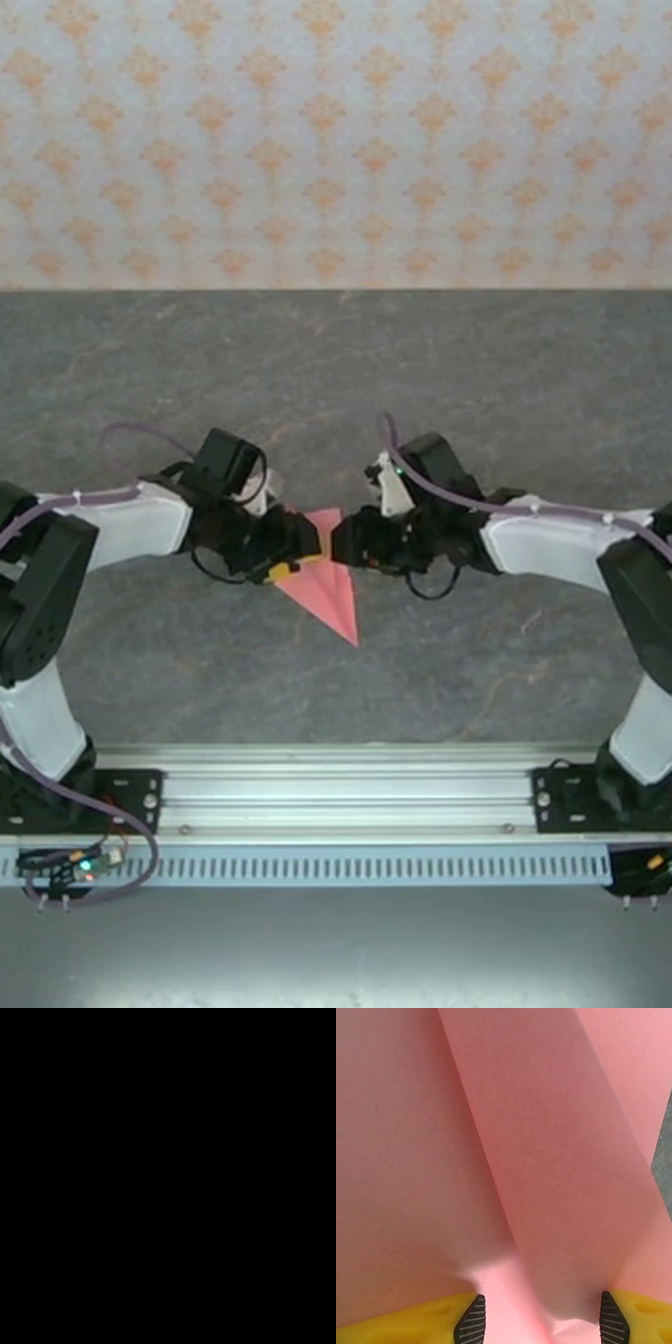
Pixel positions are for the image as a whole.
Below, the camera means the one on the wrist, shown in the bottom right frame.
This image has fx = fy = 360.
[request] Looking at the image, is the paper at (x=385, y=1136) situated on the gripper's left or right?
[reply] left
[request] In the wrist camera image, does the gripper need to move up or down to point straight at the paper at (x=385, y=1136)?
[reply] up
